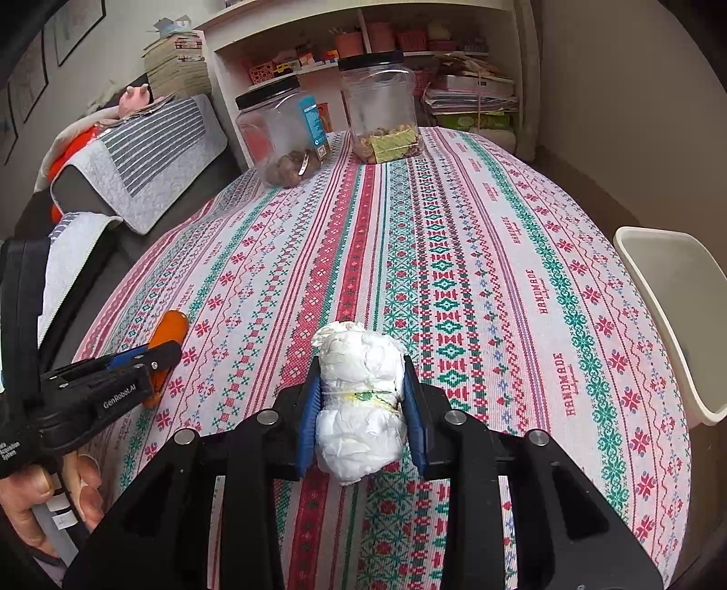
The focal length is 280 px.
1. What's the camera's distance to the crumpled white tissue wad @ [359, 400]?
(A) 34.6 cm
(B) 67.5 cm
(C) 17.7 cm
(D) 9.1 cm
(D)
2. Give the 3D distance separating the crumpled white tissue wad @ [359, 400] and the surface at [390, 118].
(A) 17.0 cm
(B) 24.9 cm
(C) 11.5 cm
(D) 36.6 cm
(D)
3. checking depth order, the surface at [408, 493] or the surface at [286, 289] nearer the camera?
(A) the surface at [408, 493]
(B) the surface at [286, 289]
(A)
4. Of the surface at [504, 86] and the surface at [266, 430], which lies nearer to the camera?
(A) the surface at [504, 86]
(B) the surface at [266, 430]
(B)
5. Looking at this photo, what's the depth of the surface at [390, 118]?
(A) 18.9 cm
(B) 32.6 cm
(C) 56.4 cm
(D) 10.9 cm
(B)
